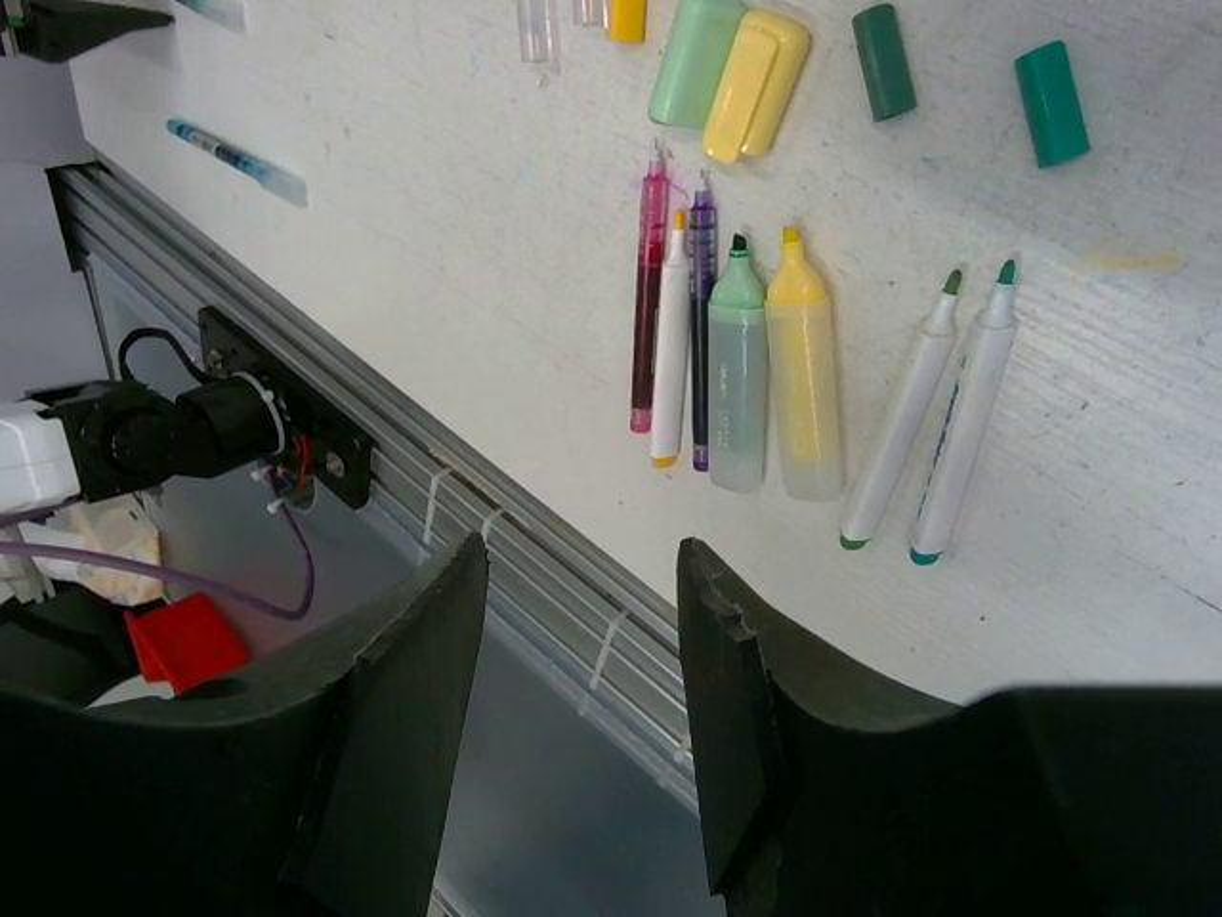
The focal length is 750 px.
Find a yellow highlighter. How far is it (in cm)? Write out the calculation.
Location: (770, 48)
Edges: (722, 78), (787, 101)
Apparent span = sqrt((787 - 722)^2 + (101 - 78)^2) = 69 px
Actual span ≈ 2.2 cm
Depth = focal length * actual span / apparent span = 750 * 2.2 / 69 = 23.9 cm
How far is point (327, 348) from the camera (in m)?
0.50
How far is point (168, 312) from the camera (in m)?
0.63
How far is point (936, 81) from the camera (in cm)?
22.0
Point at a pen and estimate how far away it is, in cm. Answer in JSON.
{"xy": [936, 335], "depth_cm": 24.3}
